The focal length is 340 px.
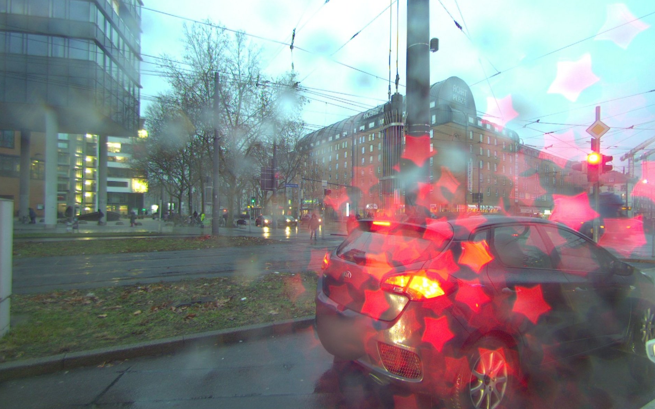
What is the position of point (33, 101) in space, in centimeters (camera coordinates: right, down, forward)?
(-2421, -815, 2847)

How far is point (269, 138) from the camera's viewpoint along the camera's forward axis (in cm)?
3812

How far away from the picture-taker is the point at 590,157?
27894 mm

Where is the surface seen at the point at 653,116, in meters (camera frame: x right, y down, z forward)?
(8.89, -2.31, 9.19)

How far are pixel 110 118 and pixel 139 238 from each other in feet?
72.8

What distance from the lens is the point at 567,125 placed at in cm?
1030

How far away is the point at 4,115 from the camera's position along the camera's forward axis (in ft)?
107

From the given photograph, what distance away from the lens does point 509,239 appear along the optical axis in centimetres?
314

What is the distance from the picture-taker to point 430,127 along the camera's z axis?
619 centimetres

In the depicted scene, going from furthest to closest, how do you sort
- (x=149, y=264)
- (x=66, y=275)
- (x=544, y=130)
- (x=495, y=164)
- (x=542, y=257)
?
1. (x=495, y=164)
2. (x=544, y=130)
3. (x=149, y=264)
4. (x=66, y=275)
5. (x=542, y=257)

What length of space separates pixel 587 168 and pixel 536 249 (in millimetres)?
32090

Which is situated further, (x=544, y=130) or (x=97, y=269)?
(x=544, y=130)

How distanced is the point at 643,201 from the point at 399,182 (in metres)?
8.20

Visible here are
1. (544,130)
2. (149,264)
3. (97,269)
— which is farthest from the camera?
(544,130)

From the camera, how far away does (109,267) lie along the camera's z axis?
941 centimetres

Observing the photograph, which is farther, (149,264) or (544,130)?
(544,130)

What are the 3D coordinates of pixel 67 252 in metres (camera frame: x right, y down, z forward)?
(-9.43, 1.67, 12.49)

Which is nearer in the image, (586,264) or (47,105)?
(586,264)

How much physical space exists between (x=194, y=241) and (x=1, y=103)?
2610 centimetres

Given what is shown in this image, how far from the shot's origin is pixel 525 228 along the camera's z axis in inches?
118

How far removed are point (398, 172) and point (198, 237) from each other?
51.2ft

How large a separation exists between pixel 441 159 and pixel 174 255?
63.0 m

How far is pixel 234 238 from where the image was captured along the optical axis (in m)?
19.0
